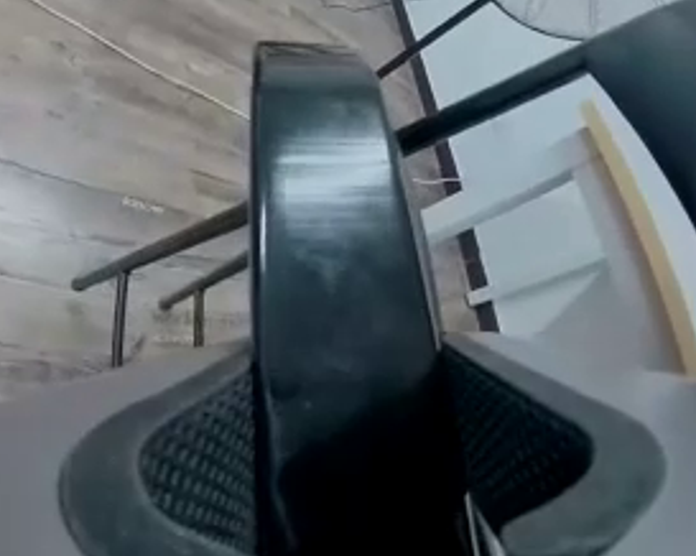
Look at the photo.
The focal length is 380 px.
How far away does the point at (243, 57) sit from the point where this was shot? Answer: Its depth is about 40 inches.
How far away does the point at (516, 215) sit from the point where this was shot? Answer: Its depth is about 61 inches.
How far away does the point at (95, 294) sit from the point where this was shot? Answer: Its depth is about 25 inches.
How far away does the point at (113, 93) sit from the point where this was shot? Answer: Its depth is about 28 inches.
How far away does the point at (630, 220) sit from the point where this was shot? Answer: Its depth is about 17 inches.
How far away does the point at (541, 146) sit from the point where this was shot? Answer: Its depth is about 58 inches.
Depth estimate for the point at (82, 205), please. Answer: 25 inches, roughly.
